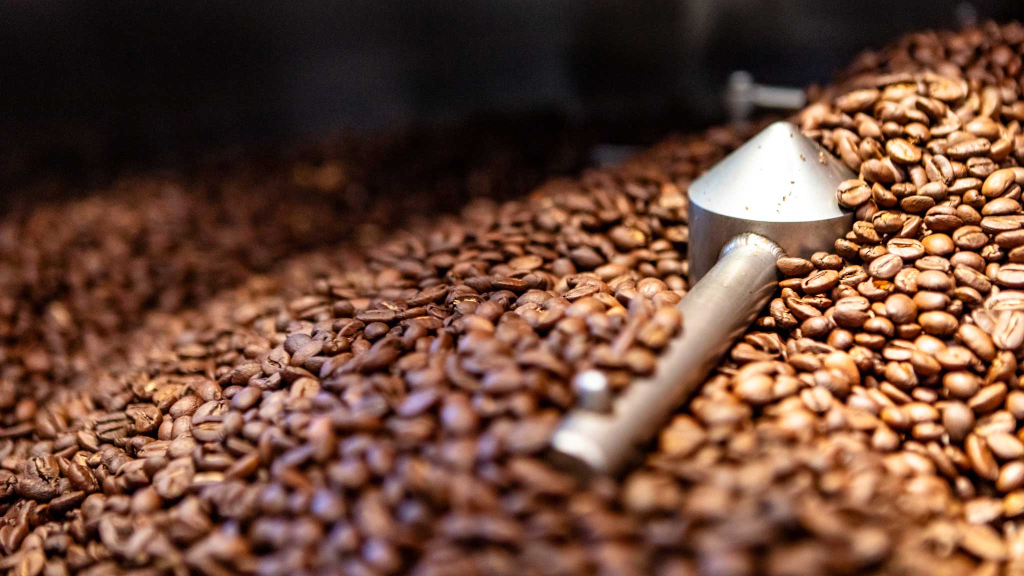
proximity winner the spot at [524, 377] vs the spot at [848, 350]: The spot at [524, 377].
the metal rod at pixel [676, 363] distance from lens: 36.4 cm.
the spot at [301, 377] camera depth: 41.0 cm.
